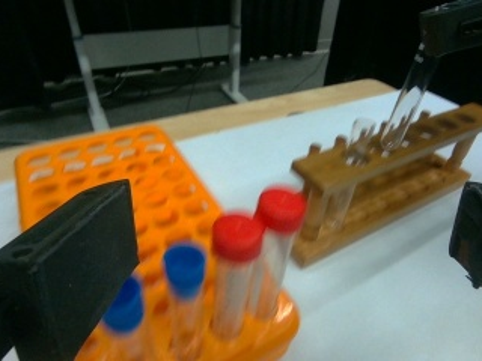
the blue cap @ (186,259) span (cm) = 2.0
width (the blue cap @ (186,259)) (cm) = 1.4
